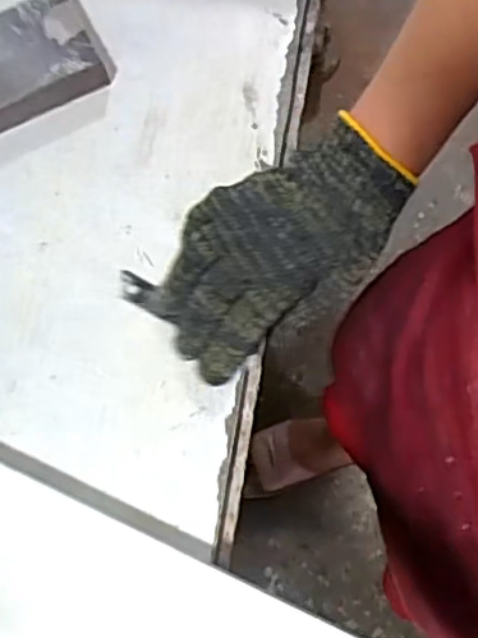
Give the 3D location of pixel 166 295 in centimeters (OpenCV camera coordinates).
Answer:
(-4.2, -1.4, 45.1)

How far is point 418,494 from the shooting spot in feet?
1.824

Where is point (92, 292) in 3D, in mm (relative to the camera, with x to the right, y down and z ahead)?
(-90, -17, 476)

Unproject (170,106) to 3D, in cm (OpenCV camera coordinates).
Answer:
(-4.6, -14.3, 50.8)

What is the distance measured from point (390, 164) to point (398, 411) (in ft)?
0.714

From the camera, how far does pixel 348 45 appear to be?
1.495 m

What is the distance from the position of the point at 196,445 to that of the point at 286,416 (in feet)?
2.733

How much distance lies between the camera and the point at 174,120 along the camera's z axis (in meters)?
0.505

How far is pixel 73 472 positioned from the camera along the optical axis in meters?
0.446

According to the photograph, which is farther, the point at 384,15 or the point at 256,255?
the point at 384,15

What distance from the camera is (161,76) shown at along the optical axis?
51.9cm

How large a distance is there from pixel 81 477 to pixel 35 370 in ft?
0.230

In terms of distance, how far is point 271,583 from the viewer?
121.2 centimetres

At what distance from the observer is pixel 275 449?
1.228 metres

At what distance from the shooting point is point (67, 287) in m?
0.479

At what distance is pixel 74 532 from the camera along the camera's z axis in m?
0.413

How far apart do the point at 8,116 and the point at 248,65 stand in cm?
16.2

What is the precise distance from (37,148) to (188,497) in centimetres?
24.7

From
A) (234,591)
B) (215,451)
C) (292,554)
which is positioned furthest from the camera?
(292,554)

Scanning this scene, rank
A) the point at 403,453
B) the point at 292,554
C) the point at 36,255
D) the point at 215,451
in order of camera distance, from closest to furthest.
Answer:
the point at 215,451, the point at 36,255, the point at 403,453, the point at 292,554

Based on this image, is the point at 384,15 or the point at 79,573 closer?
the point at 79,573

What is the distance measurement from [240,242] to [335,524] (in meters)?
0.916

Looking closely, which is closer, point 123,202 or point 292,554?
point 123,202
